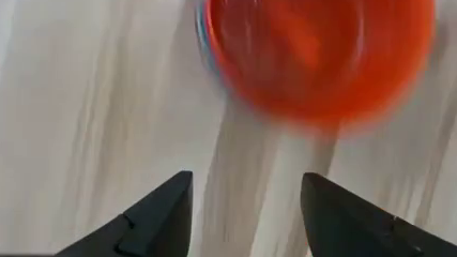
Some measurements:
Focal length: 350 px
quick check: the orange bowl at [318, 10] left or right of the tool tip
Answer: Easy: right.
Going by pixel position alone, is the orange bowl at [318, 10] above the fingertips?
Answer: Yes.
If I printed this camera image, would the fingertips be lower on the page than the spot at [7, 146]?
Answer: Yes.
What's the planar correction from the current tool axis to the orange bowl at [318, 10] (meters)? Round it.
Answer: Move 0.05 meters right and 0.05 meters up.
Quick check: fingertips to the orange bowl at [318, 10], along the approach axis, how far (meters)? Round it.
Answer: 0.15 meters from the fingertips.
